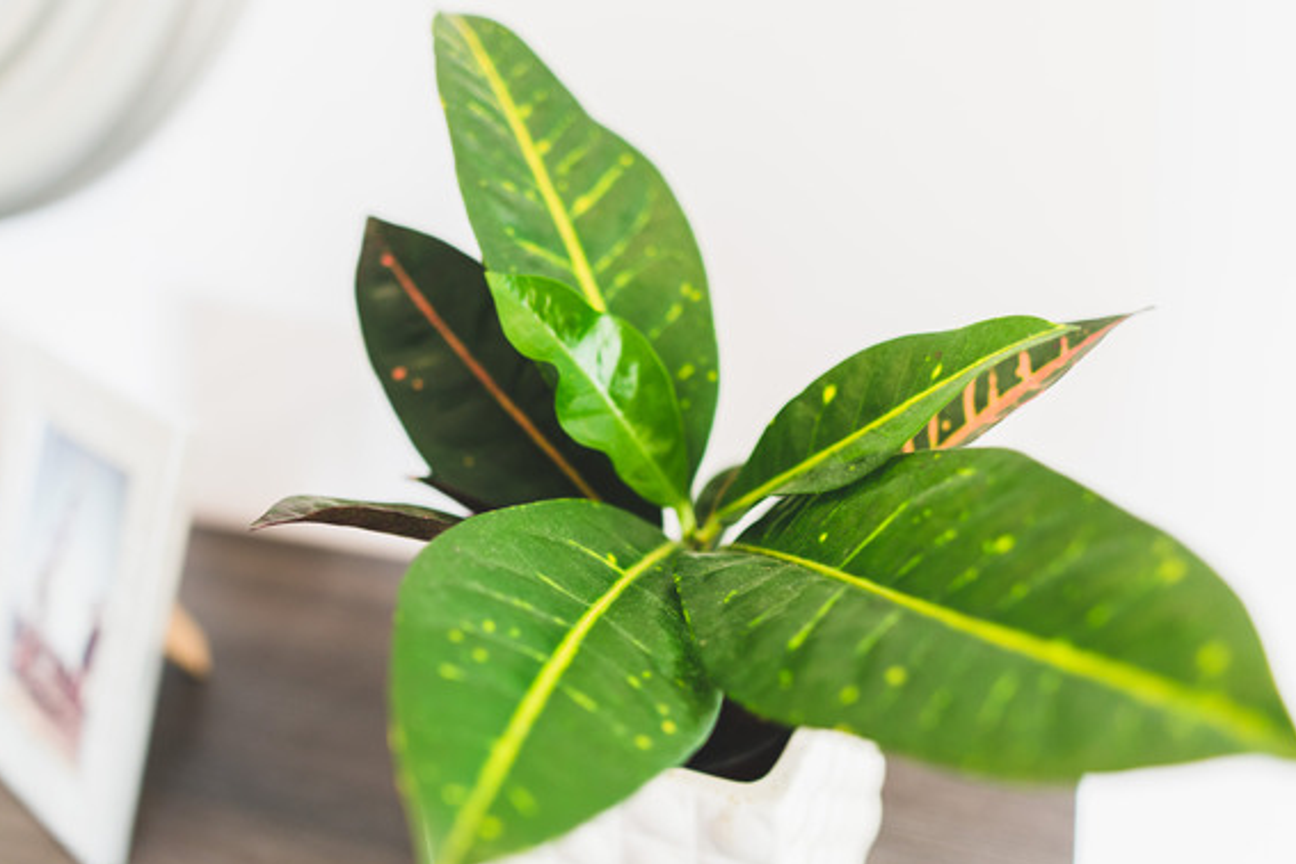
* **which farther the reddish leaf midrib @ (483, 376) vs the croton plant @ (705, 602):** the reddish leaf midrib
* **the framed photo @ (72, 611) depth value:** 22 inches
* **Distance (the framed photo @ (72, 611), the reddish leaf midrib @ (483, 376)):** 9 inches
